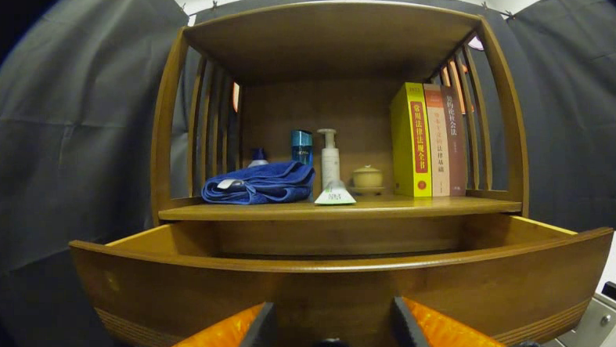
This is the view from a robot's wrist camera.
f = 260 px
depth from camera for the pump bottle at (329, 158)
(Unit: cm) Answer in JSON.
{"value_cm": 64}
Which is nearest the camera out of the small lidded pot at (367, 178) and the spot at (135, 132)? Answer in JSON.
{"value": "small lidded pot at (367, 178)"}
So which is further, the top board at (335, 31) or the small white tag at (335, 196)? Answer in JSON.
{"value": "top board"}
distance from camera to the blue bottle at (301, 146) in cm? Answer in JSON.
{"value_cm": 64}
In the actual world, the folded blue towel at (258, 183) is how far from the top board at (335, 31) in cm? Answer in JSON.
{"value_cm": 39}
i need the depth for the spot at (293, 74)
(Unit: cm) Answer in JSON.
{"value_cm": 69}
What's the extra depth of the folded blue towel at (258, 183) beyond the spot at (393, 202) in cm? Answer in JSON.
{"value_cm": 6}
